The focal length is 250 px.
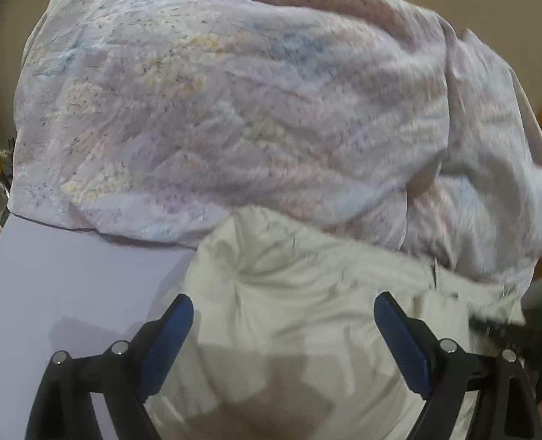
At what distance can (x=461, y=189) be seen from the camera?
26.1 cm

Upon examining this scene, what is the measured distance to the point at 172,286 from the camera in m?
0.239

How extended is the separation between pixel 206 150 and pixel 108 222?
13.0cm

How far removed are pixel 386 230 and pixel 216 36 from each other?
278 mm

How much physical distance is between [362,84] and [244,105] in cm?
10.6

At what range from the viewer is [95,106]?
0.546 ft

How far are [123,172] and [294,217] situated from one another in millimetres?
180

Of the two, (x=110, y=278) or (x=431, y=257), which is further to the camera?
(x=431, y=257)

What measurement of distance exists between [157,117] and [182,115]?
2.3 centimetres

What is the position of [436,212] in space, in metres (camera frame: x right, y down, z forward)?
(0.223, -0.013, 0.278)

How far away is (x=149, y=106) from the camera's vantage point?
0.568ft

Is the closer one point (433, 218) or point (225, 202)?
point (225, 202)

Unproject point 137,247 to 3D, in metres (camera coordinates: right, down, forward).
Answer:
(-0.151, 0.029, 0.248)

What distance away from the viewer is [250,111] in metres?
0.186

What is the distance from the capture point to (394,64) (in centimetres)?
17.3

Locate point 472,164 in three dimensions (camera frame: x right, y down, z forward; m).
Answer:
(0.267, -0.079, 0.240)

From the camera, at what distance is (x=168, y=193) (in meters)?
0.228

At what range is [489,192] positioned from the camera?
0.852ft

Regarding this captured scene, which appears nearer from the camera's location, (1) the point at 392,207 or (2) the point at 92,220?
(2) the point at 92,220

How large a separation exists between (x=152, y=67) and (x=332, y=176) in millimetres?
192

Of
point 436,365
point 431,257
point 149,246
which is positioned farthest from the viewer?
point 431,257

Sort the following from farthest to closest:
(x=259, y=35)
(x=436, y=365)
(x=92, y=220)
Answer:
1. (x=92, y=220)
2. (x=259, y=35)
3. (x=436, y=365)

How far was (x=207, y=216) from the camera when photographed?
24.4cm
